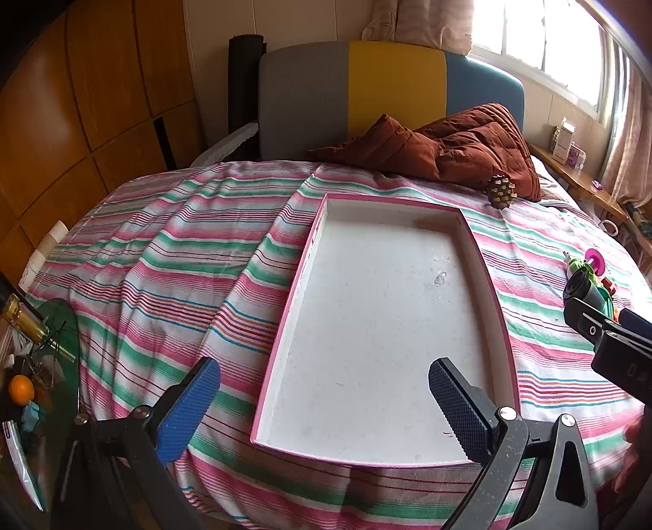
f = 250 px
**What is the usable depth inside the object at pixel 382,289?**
0.9 inches.

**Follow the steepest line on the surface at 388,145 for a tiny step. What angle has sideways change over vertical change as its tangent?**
10 deg.

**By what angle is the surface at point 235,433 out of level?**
0 deg.

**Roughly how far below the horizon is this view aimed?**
44 deg.

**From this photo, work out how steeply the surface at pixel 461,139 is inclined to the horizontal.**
23 deg.

